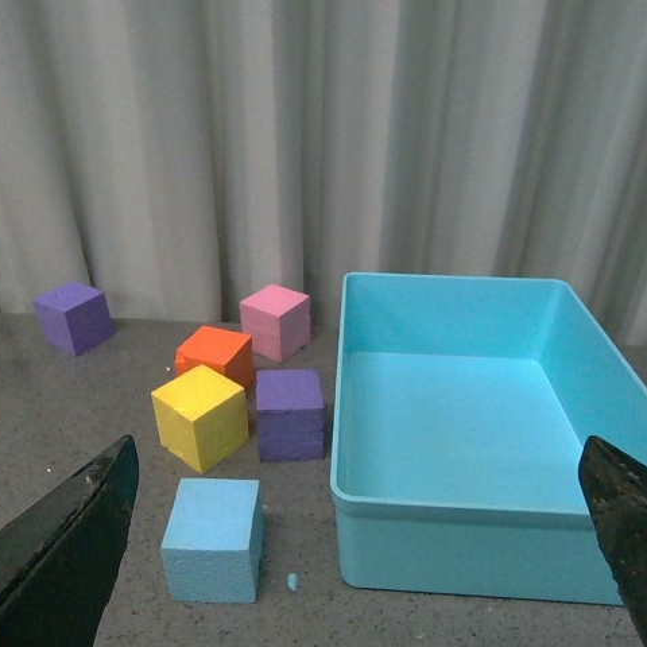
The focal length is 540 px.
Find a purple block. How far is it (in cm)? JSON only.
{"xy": [74, 317], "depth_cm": 62.7}
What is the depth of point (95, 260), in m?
0.708
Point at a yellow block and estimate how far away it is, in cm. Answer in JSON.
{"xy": [200, 410], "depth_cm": 45.3}
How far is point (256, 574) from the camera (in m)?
0.379
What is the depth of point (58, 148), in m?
0.622
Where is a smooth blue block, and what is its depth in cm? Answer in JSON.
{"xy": [214, 533], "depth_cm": 35.6}
